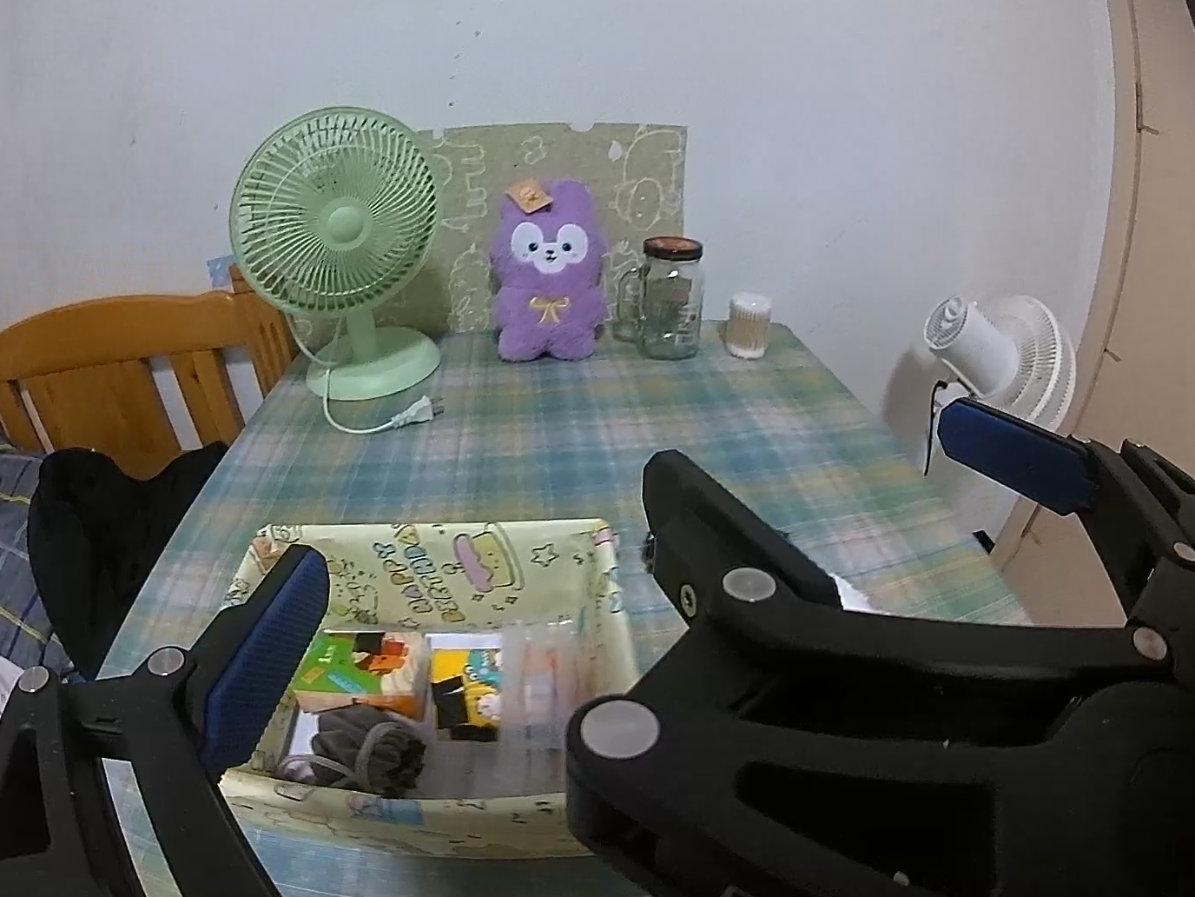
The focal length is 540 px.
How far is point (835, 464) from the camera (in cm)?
44.7
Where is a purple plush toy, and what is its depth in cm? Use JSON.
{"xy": [547, 255], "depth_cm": 61.0}
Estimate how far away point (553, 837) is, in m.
0.157
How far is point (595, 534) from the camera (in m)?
0.266
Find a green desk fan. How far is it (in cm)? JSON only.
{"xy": [334, 211], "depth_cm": 44.6}
